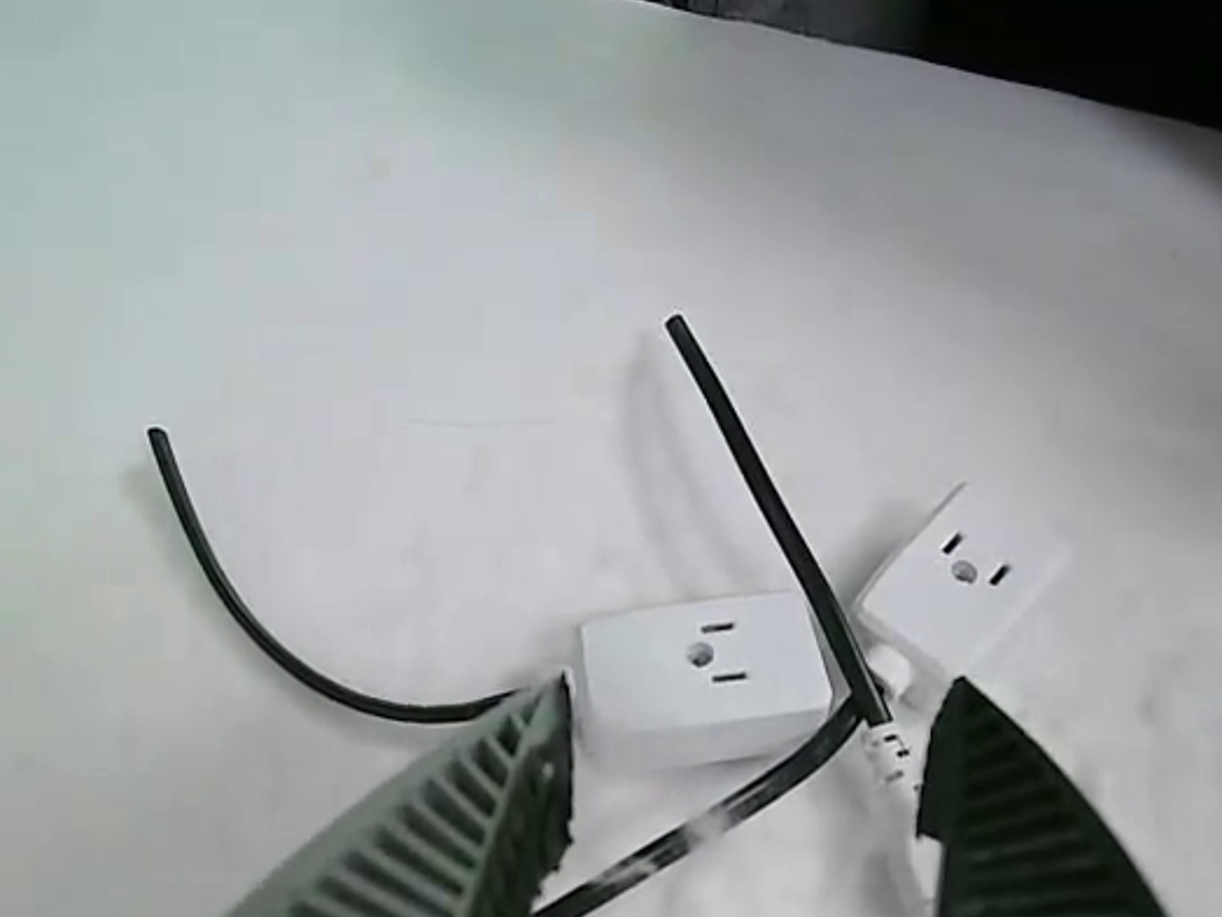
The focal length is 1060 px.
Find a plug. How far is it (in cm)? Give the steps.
Pixel: (707, 680)
Opposite edges: (691, 602), (711, 762)
Span in the image = √((711 − 691)² + (762 − 602)²) = 161 px
Actual span ≈ 3.0 cm
Distance from the camera = focal length × actual span / span in the image = 1060 × 3.0 / 161 = 19.8 cm
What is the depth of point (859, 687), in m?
0.198
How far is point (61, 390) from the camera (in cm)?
24.4
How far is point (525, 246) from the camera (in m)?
0.284
